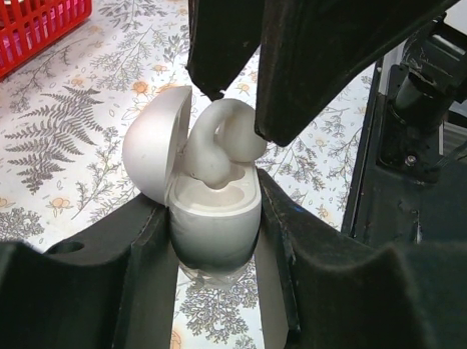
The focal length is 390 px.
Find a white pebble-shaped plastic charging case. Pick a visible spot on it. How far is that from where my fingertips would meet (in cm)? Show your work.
Where the fingertips would meet: pixel (217, 175), depth ~ 14.9 cm
White pebble-shaped plastic charging case: pixel (213, 221), depth ~ 9.1 cm
Ahead = object depth - fingertip depth = 9.1 - 14.9 = -5.8 cm
Right of the fingertips ~ 0.0 cm
Down from the fingertips ~ 0.4 cm
Distance = sqrt(ahead**2 + right**2 + down**2) = sqrt((-5.8)**2 + 0.0**2 + 0.4**2) = 5.8 cm
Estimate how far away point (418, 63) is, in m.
0.42
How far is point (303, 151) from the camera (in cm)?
45.8
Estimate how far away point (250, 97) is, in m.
0.51
